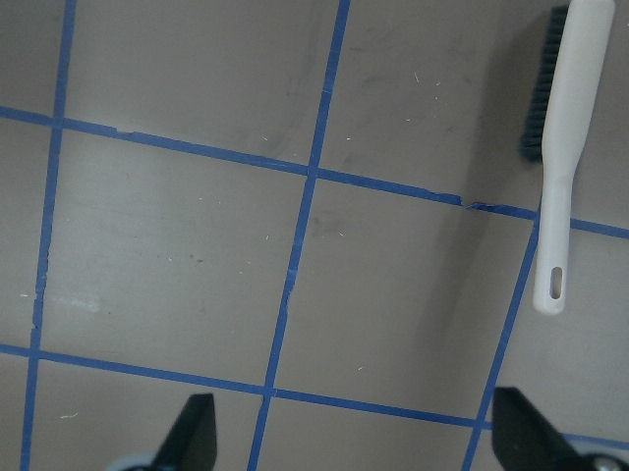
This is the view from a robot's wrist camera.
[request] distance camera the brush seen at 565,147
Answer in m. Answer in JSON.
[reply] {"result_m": 0.397}
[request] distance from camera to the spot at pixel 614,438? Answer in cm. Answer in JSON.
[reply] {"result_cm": 51.9}
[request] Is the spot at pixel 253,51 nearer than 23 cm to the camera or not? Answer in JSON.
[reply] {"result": false}
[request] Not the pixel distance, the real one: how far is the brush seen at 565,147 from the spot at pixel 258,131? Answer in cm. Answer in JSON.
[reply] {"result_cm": 27.6}
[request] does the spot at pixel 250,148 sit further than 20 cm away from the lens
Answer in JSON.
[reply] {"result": true}
